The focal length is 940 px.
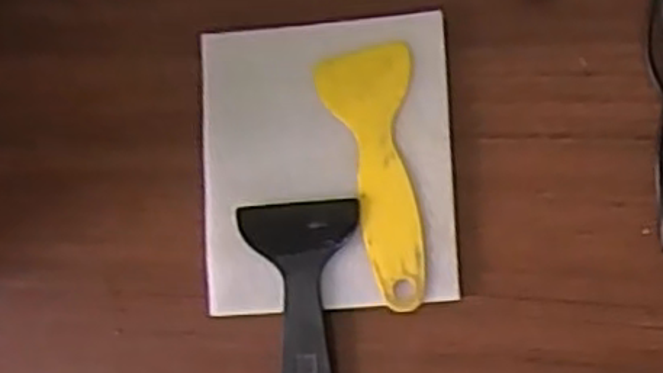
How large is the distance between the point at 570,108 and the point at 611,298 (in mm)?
90

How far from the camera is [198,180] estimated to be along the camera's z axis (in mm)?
462

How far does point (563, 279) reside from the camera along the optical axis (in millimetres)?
418

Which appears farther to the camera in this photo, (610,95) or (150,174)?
(150,174)

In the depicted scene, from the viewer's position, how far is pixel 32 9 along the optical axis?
1.625ft

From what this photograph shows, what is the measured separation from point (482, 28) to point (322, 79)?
0.260 ft

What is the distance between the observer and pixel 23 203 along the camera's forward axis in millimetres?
489

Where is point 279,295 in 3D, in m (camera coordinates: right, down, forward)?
(-0.024, 0.051, 0.445)

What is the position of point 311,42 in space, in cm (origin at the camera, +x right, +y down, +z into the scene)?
(-0.9, -6.8, 45.6)

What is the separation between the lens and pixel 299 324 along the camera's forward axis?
442mm

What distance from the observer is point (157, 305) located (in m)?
0.462

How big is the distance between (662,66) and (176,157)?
23.3 cm

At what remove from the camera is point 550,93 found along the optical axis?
1.414 feet

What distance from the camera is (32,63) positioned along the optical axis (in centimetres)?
49.3

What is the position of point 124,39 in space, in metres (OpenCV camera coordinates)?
(-0.101, -0.071, 0.481)

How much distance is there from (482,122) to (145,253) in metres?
0.174

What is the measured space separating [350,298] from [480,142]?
9.5cm

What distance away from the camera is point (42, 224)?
19.13 inches

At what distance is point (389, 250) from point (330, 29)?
0.109 m
